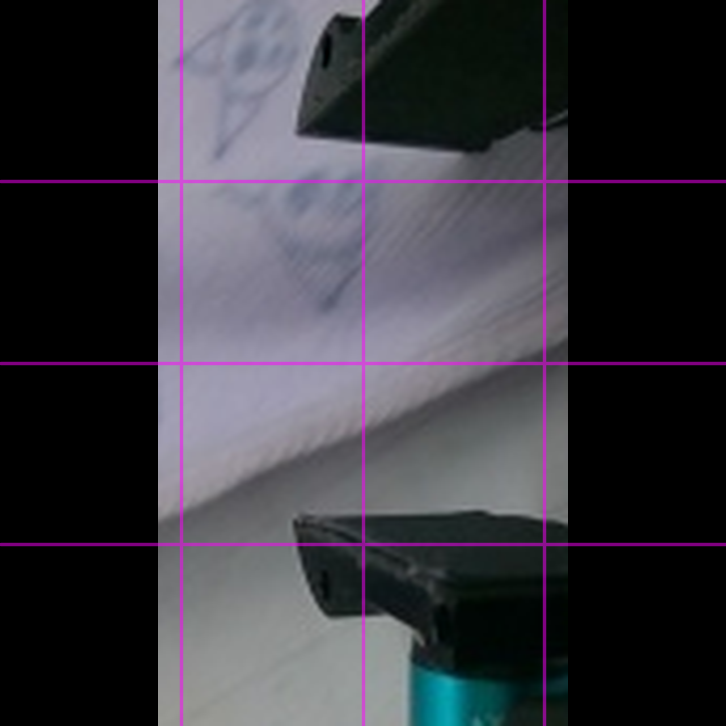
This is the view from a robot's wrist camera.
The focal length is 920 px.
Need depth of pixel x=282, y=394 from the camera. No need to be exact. 12 centimeters.
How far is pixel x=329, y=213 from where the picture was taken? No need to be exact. 13 centimeters.
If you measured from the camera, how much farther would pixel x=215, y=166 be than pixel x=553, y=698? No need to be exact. 10 centimeters.
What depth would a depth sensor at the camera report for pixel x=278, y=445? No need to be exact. 11 centimeters.
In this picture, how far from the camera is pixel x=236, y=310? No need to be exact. 14 centimeters.
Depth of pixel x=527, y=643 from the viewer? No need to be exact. 7 centimeters.
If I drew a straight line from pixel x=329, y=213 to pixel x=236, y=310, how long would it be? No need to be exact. 2 centimeters.
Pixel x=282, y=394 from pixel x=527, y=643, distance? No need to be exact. 6 centimeters.
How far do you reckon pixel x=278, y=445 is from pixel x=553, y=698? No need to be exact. 5 centimeters.
